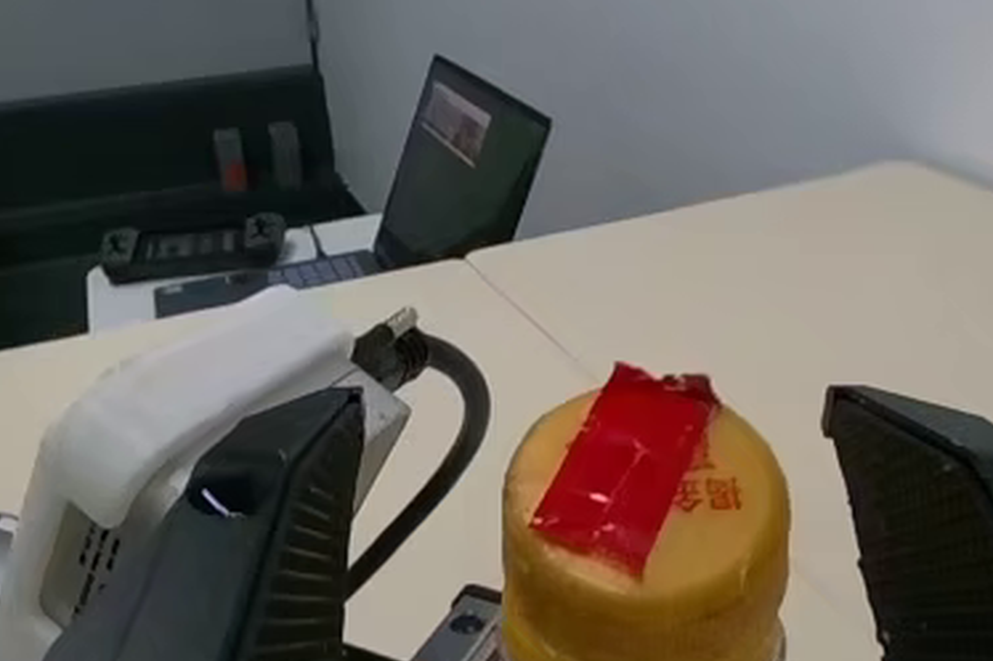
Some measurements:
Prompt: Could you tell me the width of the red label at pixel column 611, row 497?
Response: 11 millimeters.

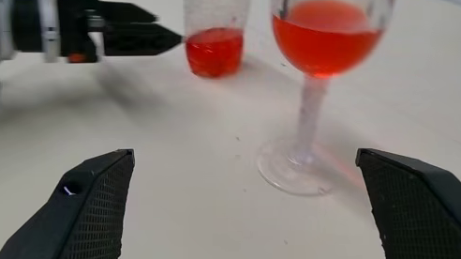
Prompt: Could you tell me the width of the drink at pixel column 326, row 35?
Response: 49 millimeters.

